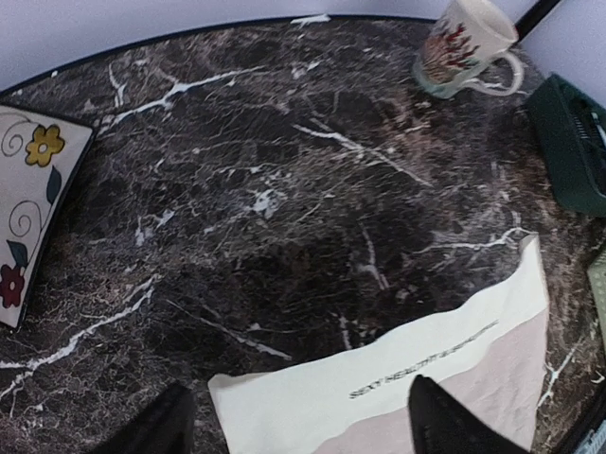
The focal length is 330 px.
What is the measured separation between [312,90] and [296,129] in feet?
0.20

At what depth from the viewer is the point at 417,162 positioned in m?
0.35

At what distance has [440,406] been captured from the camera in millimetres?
83

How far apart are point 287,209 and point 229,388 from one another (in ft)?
0.55

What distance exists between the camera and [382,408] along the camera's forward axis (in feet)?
0.87

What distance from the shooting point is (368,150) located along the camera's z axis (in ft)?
1.12

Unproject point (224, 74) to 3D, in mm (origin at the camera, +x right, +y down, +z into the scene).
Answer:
(-79, -174, 333)

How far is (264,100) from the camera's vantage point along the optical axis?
0.33 m

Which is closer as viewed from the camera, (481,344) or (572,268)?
(481,344)

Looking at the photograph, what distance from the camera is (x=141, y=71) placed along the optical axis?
31.2 cm

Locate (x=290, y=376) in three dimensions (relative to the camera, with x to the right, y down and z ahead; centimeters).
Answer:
(-0.4, 12.7, 25.8)

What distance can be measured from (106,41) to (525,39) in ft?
3.00

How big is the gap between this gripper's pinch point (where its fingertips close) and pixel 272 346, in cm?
17.8

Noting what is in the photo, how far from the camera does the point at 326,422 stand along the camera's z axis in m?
0.25

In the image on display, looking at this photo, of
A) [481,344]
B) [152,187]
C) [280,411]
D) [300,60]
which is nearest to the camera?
[280,411]

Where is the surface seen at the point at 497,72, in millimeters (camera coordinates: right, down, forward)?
(372, -287, 469)

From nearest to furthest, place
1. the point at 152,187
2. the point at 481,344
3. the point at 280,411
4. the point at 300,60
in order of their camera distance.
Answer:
the point at 280,411
the point at 152,187
the point at 481,344
the point at 300,60

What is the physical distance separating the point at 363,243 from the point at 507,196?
24.1 centimetres

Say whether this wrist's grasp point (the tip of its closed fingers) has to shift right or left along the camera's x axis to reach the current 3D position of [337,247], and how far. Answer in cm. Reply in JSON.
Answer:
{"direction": "right", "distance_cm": 3.7}

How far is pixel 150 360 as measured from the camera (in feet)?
0.78

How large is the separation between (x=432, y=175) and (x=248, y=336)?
26.7cm

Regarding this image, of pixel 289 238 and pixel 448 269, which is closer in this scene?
pixel 289 238

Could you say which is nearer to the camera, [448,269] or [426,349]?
[426,349]

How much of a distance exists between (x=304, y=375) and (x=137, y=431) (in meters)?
0.21

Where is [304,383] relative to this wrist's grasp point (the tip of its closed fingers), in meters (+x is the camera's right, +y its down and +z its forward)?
(0.006, 0.080, 0.166)

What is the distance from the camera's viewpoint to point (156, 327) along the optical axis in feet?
0.81

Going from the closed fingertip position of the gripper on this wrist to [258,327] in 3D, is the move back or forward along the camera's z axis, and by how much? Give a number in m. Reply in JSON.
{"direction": "forward", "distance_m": 0.173}
